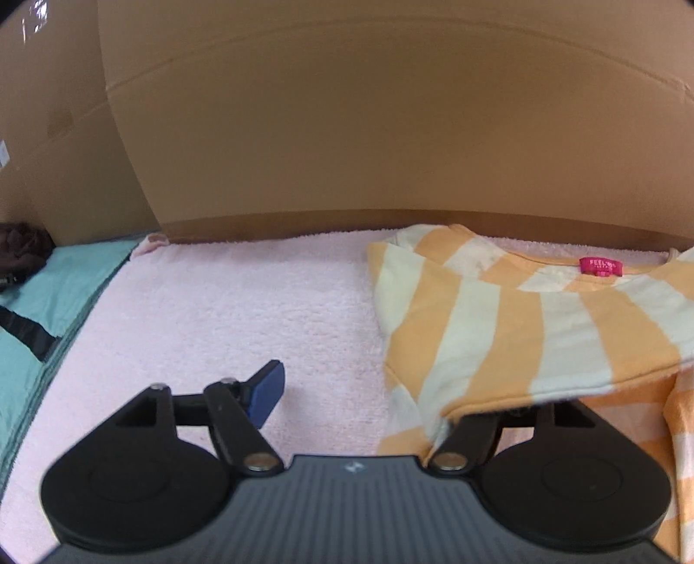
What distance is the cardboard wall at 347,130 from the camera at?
7.8 in
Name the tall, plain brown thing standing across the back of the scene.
It is a sheet of cardboard.
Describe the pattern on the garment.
Orange and white stripes
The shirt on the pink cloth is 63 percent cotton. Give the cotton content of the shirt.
63 percent
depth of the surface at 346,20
5.6 in
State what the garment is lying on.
The garment is lying on a pale pink cloth.
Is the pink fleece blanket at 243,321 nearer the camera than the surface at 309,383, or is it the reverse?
the surface at 309,383
